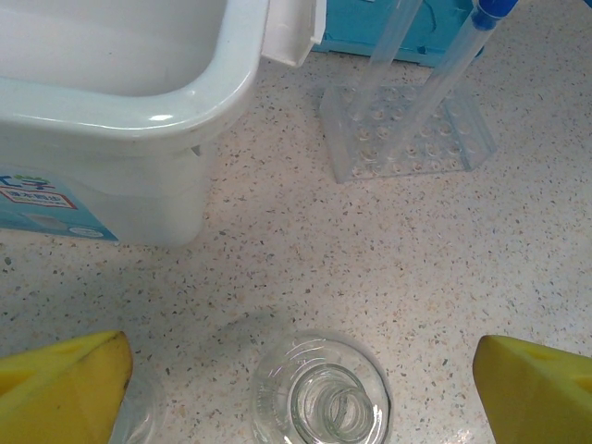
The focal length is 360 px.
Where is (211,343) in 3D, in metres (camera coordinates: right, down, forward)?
(-0.055, 0.079, 0.232)

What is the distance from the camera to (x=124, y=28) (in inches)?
11.77

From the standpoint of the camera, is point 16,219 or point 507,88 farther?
point 507,88

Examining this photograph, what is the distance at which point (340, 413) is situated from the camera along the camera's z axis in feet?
0.502

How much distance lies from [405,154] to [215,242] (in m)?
0.183

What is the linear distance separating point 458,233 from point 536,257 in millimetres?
74

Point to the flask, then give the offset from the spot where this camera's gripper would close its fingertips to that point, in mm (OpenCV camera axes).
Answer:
(321, 400), offset (10, 46, 67)

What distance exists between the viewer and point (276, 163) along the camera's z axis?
0.961 ft

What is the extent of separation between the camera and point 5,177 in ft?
0.466

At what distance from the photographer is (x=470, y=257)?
293mm

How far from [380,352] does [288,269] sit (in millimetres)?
86

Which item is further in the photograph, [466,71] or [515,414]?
[466,71]

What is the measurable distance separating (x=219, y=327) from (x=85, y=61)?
24.1 cm

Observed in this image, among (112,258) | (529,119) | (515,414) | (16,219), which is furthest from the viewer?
(529,119)

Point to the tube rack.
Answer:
[407, 139]

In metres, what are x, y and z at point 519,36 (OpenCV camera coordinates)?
(0.266, -0.220, 0.425)

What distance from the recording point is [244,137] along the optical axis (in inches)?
11.68

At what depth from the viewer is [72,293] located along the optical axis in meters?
0.227

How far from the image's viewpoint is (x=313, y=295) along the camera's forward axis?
0.256 metres
